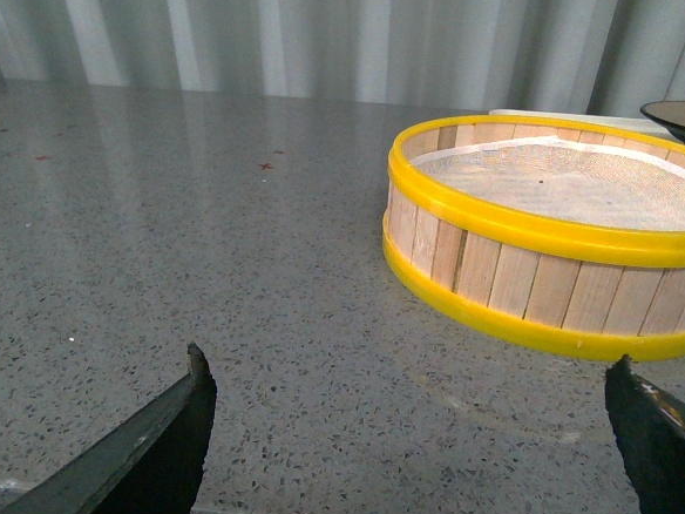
**Question:** Left or right: where is the yellow-rimmed steamer basket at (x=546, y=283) relative to the jaws?
**Answer:** Right

**Question:** fingertips to the yellow-rimmed steamer basket, forward component along the gripper's pointing direction only?
**Answer:** 0.108 metres

